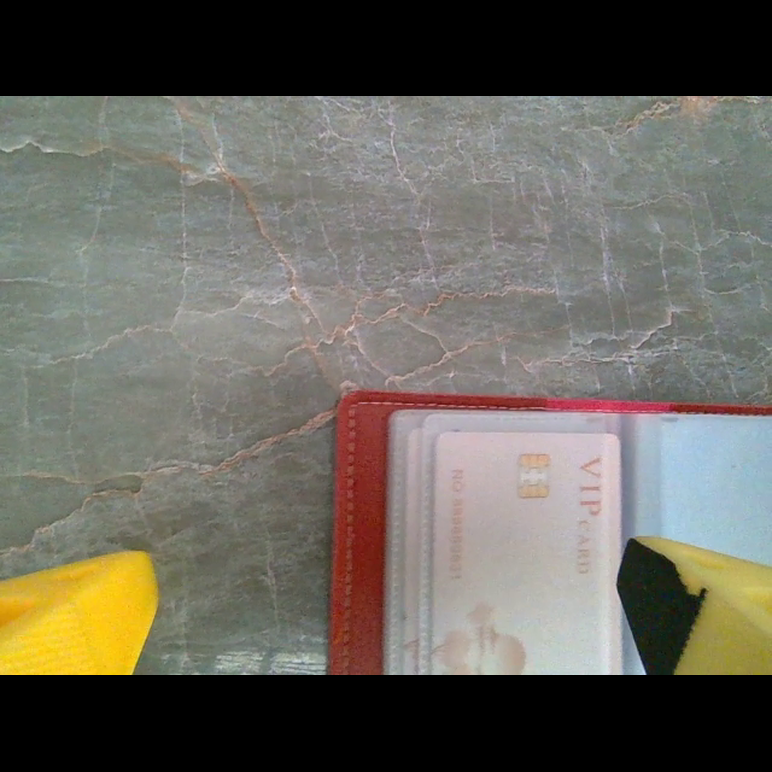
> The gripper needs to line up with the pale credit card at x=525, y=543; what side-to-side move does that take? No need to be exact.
Right 39 millimeters.
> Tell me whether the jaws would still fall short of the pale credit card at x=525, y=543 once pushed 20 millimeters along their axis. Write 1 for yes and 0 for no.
1
